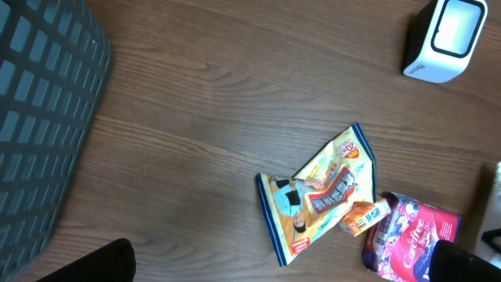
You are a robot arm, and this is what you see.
The straight-line distance between the gripper tips and the grey basket near [39, 130] is 0.32m.
